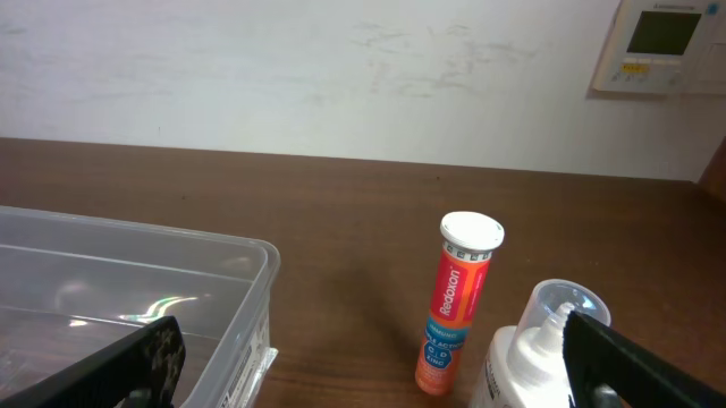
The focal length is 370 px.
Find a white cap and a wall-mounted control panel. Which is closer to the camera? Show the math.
White cap: at (472, 230), depth ~ 19.9 cm
Wall-mounted control panel: at (660, 45), depth ~ 50.4 cm
Comparison: 19.9 < 50.4
Answer: white cap
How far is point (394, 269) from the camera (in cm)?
38.1
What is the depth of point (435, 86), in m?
0.56
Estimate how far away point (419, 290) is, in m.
0.36
